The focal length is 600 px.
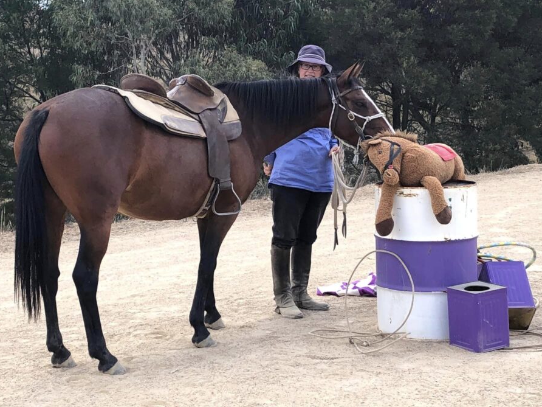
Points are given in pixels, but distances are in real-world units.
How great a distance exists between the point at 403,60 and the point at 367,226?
6955 millimetres

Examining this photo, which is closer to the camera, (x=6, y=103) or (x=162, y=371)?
(x=162, y=371)

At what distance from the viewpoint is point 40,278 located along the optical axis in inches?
138

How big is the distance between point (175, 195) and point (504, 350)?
226cm

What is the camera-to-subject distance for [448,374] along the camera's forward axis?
3306 millimetres

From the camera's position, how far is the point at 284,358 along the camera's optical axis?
12.2 ft

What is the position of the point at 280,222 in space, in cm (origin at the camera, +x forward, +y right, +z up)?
(466, 7, -15)

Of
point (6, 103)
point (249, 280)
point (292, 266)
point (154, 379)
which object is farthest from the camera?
point (6, 103)

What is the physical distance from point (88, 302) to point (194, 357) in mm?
779

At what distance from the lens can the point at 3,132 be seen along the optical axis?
13.2m

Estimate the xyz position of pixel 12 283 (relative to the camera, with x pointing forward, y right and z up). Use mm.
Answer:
(6169, -2671, -828)

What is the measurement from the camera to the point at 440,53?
15.1 metres

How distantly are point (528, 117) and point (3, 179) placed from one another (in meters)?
12.7

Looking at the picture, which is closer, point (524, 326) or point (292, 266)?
point (524, 326)

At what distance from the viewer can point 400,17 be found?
1426cm

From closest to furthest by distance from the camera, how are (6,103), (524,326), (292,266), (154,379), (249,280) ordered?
(154,379) → (524,326) → (292,266) → (249,280) → (6,103)

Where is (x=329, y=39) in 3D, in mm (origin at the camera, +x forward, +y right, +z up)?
(14424, 1420, 3958)

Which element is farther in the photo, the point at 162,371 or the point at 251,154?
the point at 251,154

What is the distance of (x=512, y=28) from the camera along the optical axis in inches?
602

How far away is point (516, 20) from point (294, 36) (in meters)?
5.54

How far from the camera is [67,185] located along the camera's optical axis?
3.39 meters

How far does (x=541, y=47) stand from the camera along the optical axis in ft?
50.8

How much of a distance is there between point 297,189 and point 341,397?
1.93 meters
